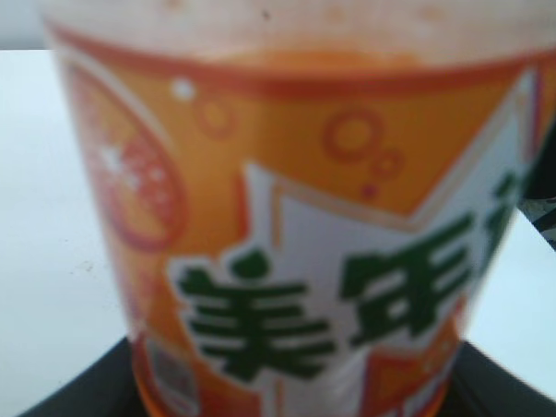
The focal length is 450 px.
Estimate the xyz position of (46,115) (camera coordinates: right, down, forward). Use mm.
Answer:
(-165, -66, 326)

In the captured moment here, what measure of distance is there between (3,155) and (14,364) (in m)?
0.158

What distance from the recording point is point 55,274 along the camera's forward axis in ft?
0.716

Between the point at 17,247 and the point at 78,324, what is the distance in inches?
2.46

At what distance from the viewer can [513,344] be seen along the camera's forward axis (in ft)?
0.651

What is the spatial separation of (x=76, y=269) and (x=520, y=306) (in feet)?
0.690

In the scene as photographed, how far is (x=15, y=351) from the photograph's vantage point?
0.615 feet

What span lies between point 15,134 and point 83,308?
0.166 m

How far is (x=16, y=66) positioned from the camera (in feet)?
1.256

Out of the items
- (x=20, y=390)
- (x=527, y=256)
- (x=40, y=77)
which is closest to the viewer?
(x=20, y=390)

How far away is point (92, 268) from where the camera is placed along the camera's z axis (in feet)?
0.729

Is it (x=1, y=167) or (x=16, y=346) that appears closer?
(x=16, y=346)

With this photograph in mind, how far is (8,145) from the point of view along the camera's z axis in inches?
11.67

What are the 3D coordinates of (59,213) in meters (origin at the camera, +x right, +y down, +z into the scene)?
(-0.120, 0.003, 0.251)

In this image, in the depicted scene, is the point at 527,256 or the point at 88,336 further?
the point at 527,256

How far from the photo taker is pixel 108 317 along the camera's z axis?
7.93 inches

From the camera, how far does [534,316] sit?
21.0 centimetres

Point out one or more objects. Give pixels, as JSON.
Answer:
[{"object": "orange label", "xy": [335, 292]}]
